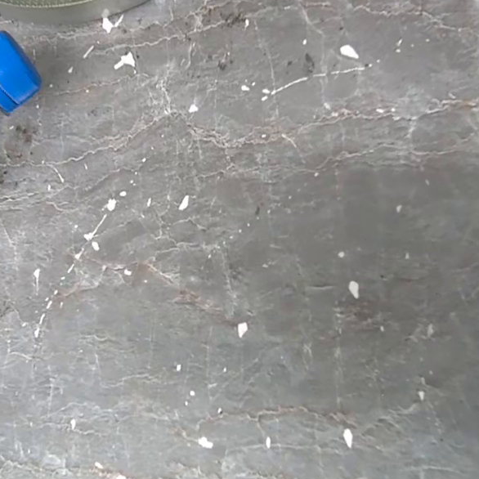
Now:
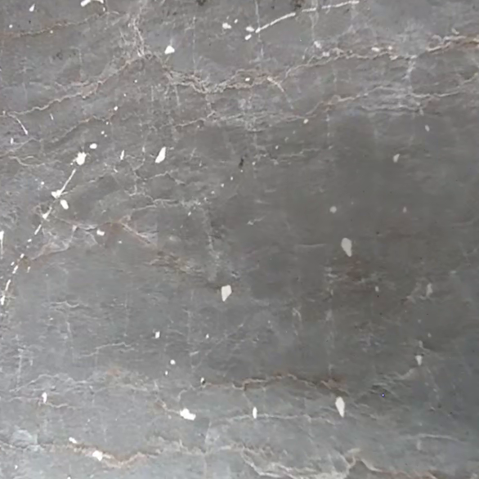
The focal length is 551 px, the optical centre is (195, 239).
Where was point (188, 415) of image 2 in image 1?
[206, 443]
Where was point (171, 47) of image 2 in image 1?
[194, 106]
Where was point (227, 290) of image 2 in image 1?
[243, 327]
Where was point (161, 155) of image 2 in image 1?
[184, 203]
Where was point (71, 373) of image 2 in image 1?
[98, 402]
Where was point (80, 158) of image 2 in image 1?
[111, 204]
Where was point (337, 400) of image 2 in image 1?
[345, 432]
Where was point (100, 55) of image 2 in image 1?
[131, 112]
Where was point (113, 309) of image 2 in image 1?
[138, 343]
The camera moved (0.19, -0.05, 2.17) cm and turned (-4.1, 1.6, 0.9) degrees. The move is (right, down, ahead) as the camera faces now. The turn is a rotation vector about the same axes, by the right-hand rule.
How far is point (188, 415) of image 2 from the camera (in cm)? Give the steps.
Same point in image 1: (206, 443)
Lens distortion: small, but non-square pixels can throw off triangulation
Depth by eye ≈ 21.7 cm
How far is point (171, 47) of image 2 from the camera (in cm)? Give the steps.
Same point in image 1: (194, 106)
Lens distortion: small, but non-square pixels can throw off triangulation
Depth by eye ≈ 24.3 cm
